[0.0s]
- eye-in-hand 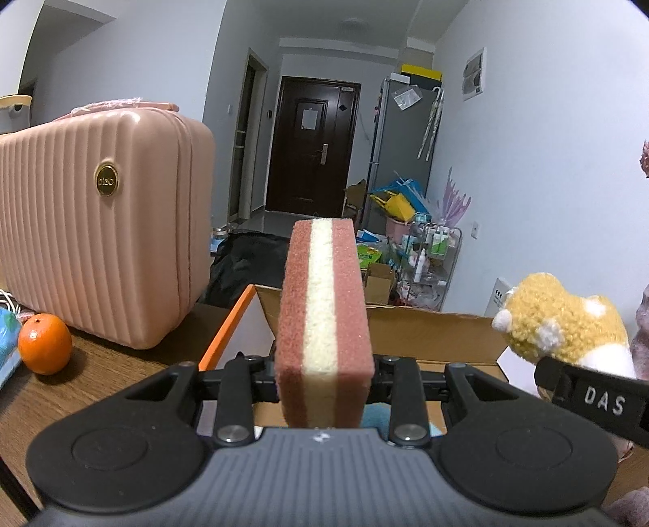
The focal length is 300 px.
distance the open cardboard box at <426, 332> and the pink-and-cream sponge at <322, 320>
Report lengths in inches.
9.9
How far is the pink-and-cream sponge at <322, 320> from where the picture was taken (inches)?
4.1
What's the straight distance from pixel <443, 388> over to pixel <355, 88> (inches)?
184.4
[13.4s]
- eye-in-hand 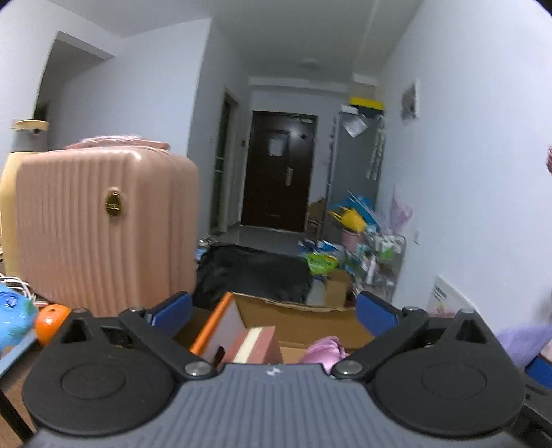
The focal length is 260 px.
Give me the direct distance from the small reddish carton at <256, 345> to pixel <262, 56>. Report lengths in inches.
157.0
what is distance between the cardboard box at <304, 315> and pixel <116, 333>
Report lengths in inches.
10.6
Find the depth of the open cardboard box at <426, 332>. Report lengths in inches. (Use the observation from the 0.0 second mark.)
12.6
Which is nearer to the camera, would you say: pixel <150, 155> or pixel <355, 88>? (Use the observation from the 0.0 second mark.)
pixel <150, 155>
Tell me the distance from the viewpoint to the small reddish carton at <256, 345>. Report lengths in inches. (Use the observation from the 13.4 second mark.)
7.4
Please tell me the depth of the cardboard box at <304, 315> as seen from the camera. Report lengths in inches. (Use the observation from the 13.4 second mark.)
12.5
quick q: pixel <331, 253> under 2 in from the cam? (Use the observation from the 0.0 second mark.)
No
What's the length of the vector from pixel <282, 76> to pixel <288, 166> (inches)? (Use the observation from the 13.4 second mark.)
64.3
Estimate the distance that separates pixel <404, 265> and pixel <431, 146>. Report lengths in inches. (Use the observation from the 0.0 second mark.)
50.4
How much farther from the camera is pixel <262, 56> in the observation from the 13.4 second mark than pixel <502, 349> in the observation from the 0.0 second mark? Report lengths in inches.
112.0
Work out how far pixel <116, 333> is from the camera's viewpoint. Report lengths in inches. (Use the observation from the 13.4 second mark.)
3.1
